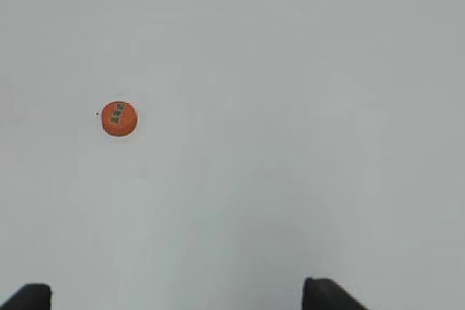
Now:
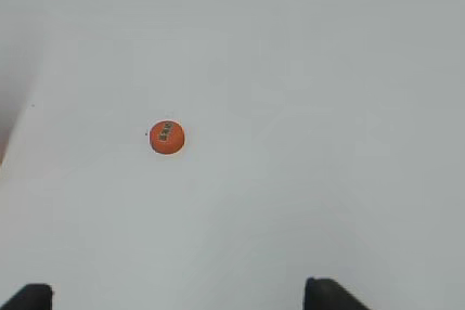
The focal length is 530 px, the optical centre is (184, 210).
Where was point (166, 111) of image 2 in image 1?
[116, 90]
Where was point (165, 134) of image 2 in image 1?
[117, 116]
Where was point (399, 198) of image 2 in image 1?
[345, 188]
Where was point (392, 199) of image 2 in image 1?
[339, 189]
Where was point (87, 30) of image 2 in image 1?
out of view
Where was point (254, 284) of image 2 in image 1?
[204, 273]
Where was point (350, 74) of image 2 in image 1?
[305, 55]
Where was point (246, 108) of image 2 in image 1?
[201, 89]
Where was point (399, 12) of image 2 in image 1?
out of view
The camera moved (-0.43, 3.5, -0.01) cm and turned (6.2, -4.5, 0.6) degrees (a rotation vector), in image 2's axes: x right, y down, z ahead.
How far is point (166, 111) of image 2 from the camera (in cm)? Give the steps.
Match in image 1: (116, 90)
Lens distortion: small
With the camera's turn undone = (116, 90) rotated by (-6.2, 4.5, -0.6) degrees = (158, 150)
Disparity in y = 150 - 111 = 39 px
Pixels from centre = 150 - 210 = -60 px
Depth = (focal length * move down - pixels from centre * move ahead) / disparity = (530 * 3.5 - (-60) * (-0.01)) / 39 = (1855 - 0.6) / 39 = 1854.4 / 39 = 47.5 cm
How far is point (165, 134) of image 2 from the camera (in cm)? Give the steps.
Match in image 1: (117, 116)
Lens distortion: small
With the camera's turn undone = (117, 116) rotated by (-6.2, 4.5, -0.6) degrees = (159, 175)
Disparity in y = 175 - 134 = 41 px
Pixels from centre = 175 - 210 = -35 px
Depth = (focal length * move down - pixels from centre * move ahead) / disparity = (530 * 3.5 - (-35) * (-0.01)) / 41 = (1855 - 0.35) / 41 = 1854.65 / 41 = 45.2 cm
